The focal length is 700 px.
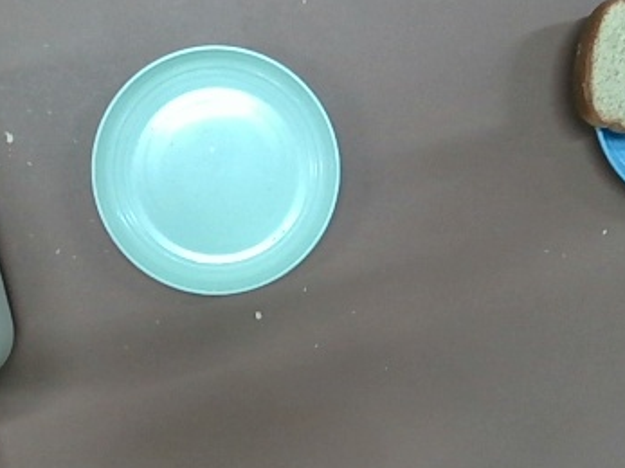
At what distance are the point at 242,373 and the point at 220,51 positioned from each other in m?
0.272

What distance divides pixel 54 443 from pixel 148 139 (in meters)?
0.279

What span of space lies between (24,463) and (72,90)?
0.327m

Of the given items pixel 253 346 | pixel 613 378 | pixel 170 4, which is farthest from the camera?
pixel 613 378

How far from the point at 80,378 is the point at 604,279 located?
472mm

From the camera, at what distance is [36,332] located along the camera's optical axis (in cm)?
57.5

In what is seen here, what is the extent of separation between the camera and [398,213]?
0.610m

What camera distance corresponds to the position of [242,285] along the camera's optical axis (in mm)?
577

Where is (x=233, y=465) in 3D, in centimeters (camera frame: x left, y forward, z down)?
(7.2, 61.6, 20.9)

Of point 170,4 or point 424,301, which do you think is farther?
point 424,301

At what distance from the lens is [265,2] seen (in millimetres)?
572

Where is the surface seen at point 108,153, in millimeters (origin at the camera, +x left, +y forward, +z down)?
(164, 551, -64)

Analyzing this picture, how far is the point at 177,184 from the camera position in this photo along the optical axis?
0.572 metres

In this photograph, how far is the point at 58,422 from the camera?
0.587m

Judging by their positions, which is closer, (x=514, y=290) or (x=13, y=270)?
(x=13, y=270)

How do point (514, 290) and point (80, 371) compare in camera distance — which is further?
point (514, 290)

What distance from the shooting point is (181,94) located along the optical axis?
0.562m

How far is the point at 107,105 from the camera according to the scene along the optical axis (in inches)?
22.13

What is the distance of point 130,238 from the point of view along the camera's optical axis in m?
0.562

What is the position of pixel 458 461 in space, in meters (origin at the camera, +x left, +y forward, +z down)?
(-0.133, 0.648, 0.210)

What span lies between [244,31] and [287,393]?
311 mm

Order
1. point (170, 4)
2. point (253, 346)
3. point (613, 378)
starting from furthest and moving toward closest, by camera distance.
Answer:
point (613, 378) > point (253, 346) > point (170, 4)

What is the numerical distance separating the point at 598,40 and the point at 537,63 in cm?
5.7
